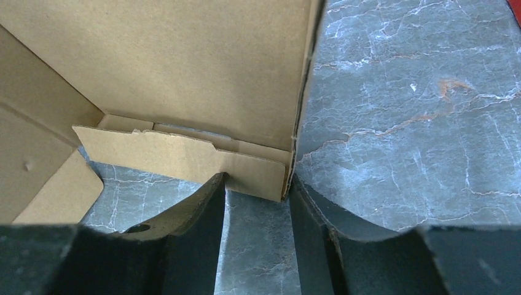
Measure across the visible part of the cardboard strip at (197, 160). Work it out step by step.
Physical size ≈ 12.3 cm
Opposite edges: (77, 134), (283, 180)
Size in the image = √((283 - 77)² + (180 - 134)²) = 211 px
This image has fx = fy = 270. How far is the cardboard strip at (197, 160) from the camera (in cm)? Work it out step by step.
Distance = focal length · physical size / size in the image = 270 · 12.3 / 211 = 15.7 cm
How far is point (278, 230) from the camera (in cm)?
15.3
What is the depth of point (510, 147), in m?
0.147
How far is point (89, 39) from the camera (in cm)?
10.7
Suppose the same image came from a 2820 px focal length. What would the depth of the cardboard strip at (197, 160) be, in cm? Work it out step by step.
Distance = focal length · physical size / size in the image = 2820 · 12.3 / 211 = 164.4 cm
